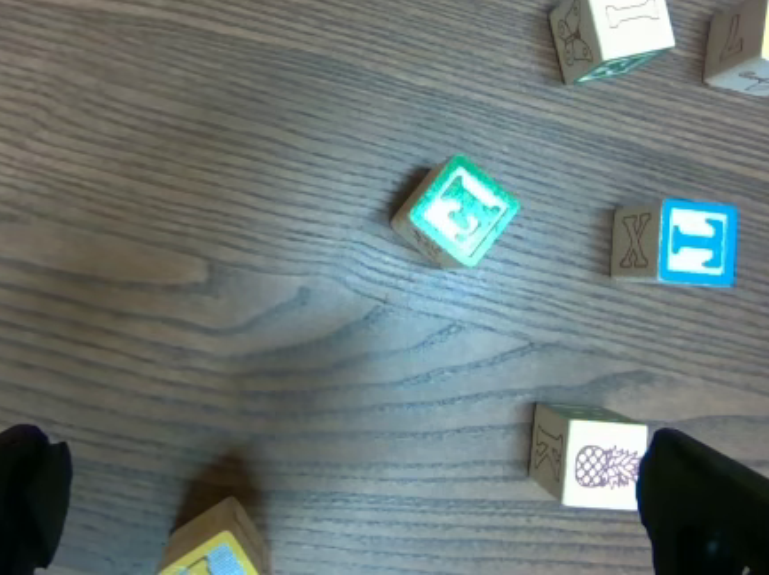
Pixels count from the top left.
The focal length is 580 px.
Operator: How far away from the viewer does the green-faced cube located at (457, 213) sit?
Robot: about 20.2 cm
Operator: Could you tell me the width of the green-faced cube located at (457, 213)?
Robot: about 3.3 cm
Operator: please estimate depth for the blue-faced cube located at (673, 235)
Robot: about 20.9 cm
